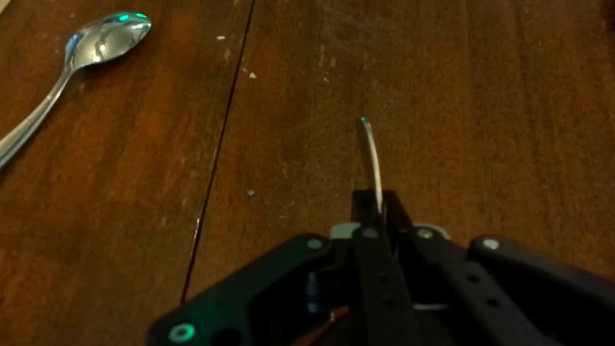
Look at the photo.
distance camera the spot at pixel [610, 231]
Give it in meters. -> 0.244 m.
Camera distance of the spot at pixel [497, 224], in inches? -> 9.5 in.
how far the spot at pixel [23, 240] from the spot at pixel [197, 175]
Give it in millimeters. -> 99 mm.
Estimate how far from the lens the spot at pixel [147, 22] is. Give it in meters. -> 0.279 m.
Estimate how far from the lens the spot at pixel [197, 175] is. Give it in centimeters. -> 23.9 cm.
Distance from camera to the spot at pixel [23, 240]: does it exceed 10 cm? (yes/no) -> Yes.
